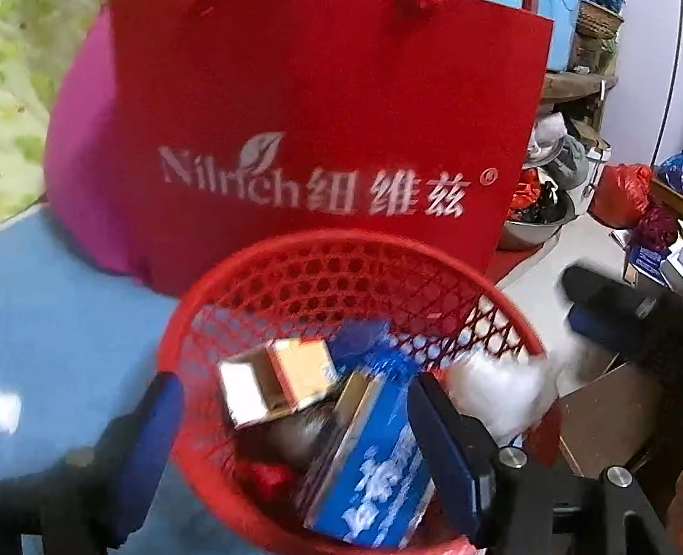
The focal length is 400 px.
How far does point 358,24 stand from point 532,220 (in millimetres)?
1177

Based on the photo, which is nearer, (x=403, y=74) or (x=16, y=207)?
(x=403, y=74)

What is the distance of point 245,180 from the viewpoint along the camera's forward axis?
0.287 meters

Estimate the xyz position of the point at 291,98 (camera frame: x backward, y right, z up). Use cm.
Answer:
(-23.4, -2.9, 11.4)

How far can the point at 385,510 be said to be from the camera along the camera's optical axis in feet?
0.586

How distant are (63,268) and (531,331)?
0.546 metres

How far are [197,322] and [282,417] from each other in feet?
0.262

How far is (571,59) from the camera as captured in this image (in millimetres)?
999

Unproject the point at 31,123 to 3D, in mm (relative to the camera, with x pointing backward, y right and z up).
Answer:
(-631, -673, 346)

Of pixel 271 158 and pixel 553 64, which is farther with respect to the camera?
pixel 553 64

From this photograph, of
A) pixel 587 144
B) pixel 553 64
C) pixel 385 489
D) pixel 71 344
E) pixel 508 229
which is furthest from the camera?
pixel 587 144

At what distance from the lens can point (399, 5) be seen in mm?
194

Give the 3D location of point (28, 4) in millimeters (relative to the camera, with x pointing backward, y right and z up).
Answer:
(-499, -650, 601)

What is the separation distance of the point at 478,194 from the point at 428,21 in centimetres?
14.1

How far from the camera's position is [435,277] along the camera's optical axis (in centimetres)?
30.5

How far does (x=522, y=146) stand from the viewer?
0.274 metres

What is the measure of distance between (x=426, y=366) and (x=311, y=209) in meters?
0.163

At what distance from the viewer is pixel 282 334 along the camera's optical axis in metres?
0.322

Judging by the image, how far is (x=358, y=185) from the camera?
28.2 cm

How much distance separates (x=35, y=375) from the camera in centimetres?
30.4

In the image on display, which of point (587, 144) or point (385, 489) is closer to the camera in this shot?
point (385, 489)

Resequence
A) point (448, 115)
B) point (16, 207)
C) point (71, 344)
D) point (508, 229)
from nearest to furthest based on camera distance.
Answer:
point (448, 115) → point (71, 344) → point (16, 207) → point (508, 229)

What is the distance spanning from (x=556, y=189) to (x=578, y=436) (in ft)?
3.187
